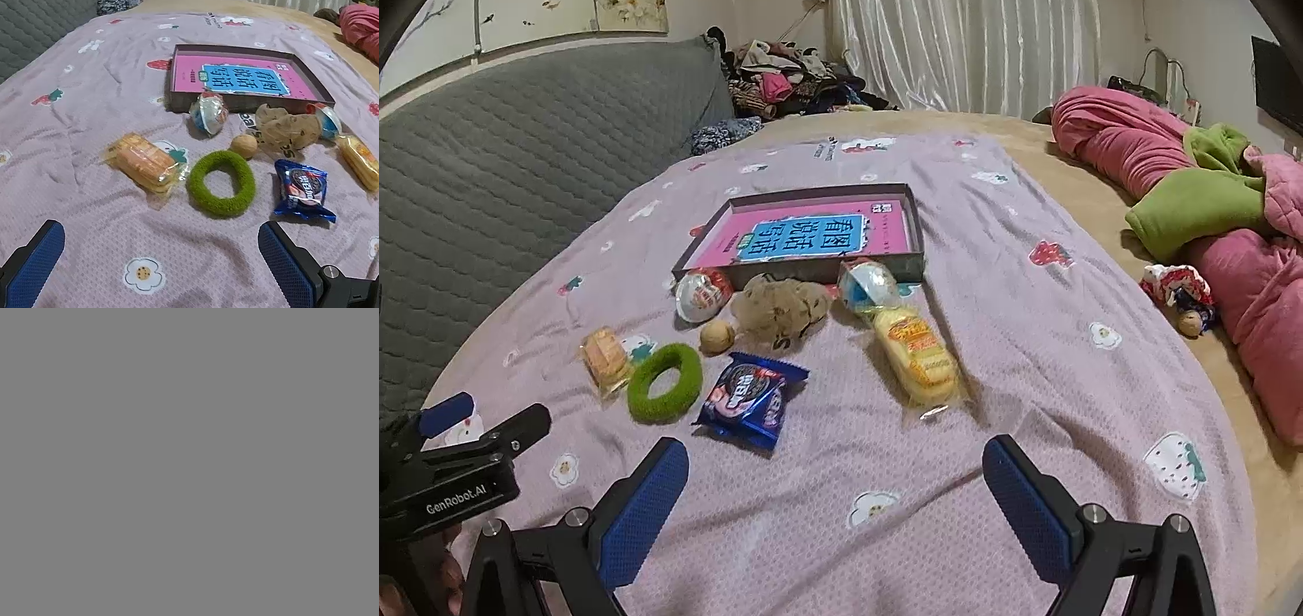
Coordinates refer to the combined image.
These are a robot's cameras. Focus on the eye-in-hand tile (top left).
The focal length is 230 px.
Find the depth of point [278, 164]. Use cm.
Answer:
25.9cm
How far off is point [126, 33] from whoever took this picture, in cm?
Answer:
64.6cm
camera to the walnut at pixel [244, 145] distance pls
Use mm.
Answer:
281mm
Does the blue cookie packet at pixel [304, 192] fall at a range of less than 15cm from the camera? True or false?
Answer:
False
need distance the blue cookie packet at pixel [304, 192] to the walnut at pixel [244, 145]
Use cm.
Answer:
9.6cm
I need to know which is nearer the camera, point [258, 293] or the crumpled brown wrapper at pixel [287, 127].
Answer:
Point [258, 293]
